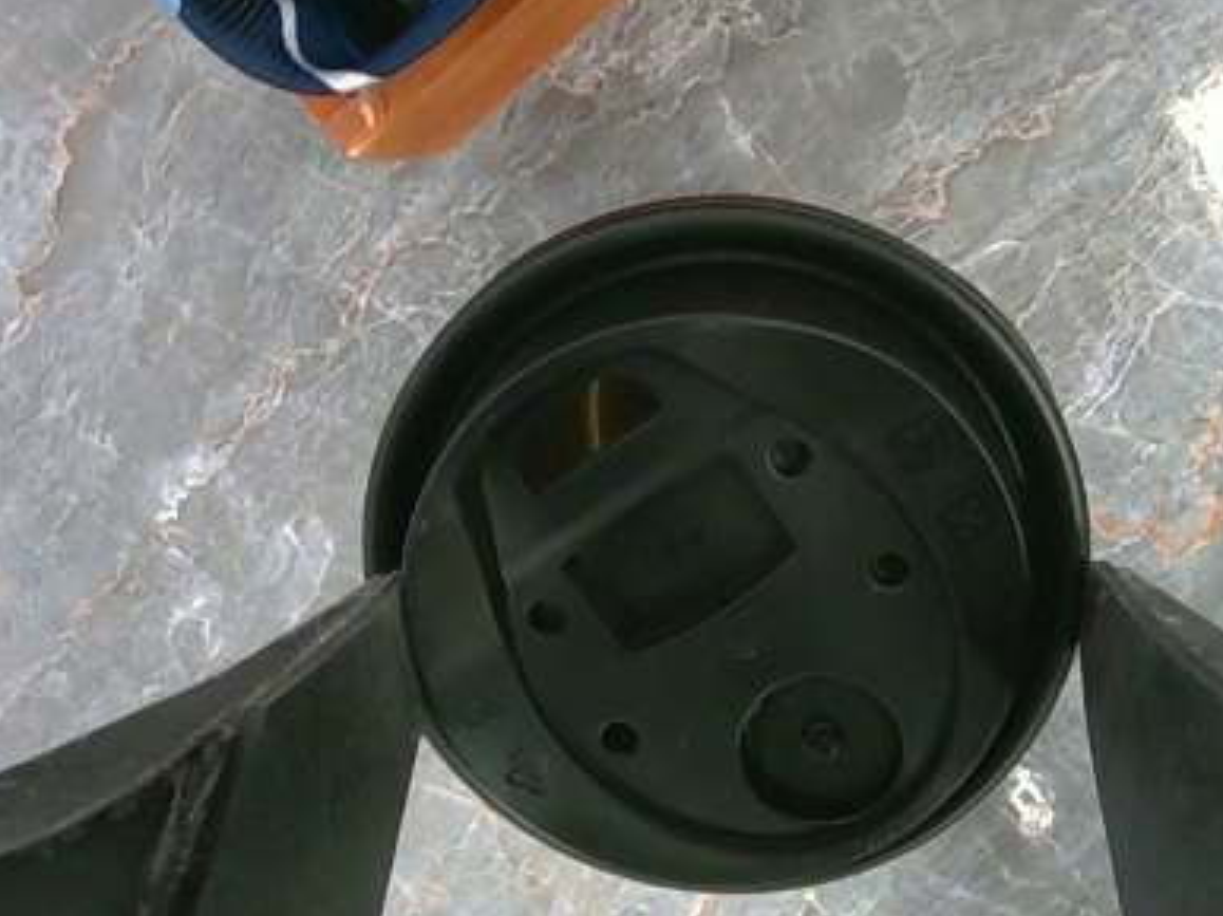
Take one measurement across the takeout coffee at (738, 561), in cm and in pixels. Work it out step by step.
True span ≈ 8.3 cm
Endpoints: (621, 216), (844, 873)
Span in pixels = √((844 - 621)² + (873 - 216)²) = 694 px
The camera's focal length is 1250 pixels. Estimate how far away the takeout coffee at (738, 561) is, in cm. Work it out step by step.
Depth = focal length · true span / span in pixels = 1250 · 8.3 / 694 = 14.9 cm
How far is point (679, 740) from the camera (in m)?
0.15
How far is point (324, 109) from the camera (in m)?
0.18
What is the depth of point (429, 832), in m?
0.27
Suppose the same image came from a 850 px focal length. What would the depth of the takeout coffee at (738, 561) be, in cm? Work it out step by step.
Depth = focal length · true span / span in pixels = 850 · 8.3 / 694 = 10.2 cm
